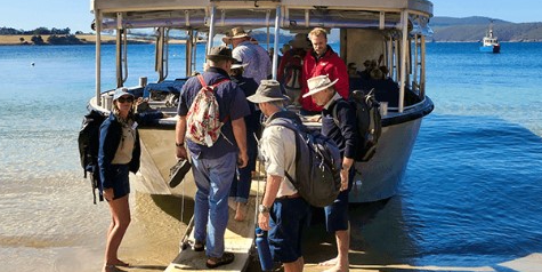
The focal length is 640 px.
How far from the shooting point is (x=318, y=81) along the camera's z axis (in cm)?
523

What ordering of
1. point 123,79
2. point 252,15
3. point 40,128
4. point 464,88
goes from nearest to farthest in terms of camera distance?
point 252,15 → point 123,79 → point 40,128 → point 464,88

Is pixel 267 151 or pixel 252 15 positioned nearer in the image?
pixel 267 151

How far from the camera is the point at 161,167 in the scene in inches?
322

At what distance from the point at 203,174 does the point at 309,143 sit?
1486mm

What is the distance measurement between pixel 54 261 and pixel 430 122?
15.9 metres

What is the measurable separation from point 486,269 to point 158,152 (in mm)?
4048

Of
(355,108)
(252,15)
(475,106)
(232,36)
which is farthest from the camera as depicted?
(475,106)

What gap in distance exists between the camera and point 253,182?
7.35 m

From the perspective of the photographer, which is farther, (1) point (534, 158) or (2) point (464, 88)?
(2) point (464, 88)

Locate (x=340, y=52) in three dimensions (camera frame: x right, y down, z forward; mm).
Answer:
(1152, -1389, 10586)

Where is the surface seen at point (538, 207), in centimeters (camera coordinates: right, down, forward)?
(402, 107, 968)

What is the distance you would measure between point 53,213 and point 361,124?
5410 millimetres

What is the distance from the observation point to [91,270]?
21.8 ft

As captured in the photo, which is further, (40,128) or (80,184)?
(40,128)

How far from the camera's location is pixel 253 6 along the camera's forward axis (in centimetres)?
785

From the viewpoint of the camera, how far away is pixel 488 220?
8940 mm

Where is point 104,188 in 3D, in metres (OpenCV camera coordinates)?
(-1.48, 0.46, 5.68)

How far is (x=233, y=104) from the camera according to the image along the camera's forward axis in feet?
18.0

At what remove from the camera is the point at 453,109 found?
83.5 ft

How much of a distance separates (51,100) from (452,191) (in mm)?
22758

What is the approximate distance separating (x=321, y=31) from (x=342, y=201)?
1723 millimetres

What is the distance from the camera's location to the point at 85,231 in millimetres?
8207
